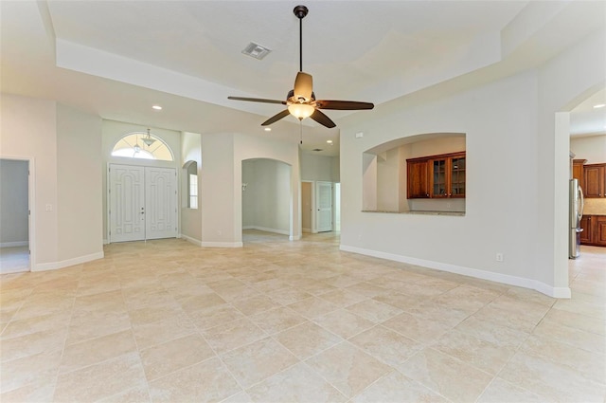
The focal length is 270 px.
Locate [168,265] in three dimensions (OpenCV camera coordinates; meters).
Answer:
(-2.58, 1.21, 5.07)

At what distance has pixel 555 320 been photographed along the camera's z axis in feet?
8.81

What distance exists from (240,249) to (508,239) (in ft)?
17.7

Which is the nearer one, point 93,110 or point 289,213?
point 93,110

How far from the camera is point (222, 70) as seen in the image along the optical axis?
4160mm

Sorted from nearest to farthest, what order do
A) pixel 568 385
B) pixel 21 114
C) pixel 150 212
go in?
1. pixel 568 385
2. pixel 21 114
3. pixel 150 212

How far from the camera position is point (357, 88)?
482cm

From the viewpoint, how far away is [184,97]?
4.40 meters

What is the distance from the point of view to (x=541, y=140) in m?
3.46

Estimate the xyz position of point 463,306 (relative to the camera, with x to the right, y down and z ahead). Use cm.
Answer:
(184, 121, 304)

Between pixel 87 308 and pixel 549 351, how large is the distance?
179 inches

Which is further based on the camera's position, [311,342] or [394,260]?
[394,260]

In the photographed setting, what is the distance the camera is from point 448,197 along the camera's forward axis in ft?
20.9

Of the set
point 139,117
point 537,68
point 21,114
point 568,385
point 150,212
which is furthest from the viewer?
point 150,212

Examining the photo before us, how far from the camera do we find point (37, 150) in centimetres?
461

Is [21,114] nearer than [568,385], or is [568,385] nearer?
[568,385]

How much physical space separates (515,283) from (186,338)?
14.0ft

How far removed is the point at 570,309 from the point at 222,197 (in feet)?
21.9

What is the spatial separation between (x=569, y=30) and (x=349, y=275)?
152 inches

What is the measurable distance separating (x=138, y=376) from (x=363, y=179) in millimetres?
5179

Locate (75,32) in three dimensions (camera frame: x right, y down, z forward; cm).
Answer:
(-278, -206, 323)

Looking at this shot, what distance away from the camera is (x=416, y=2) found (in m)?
2.73

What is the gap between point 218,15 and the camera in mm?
2908
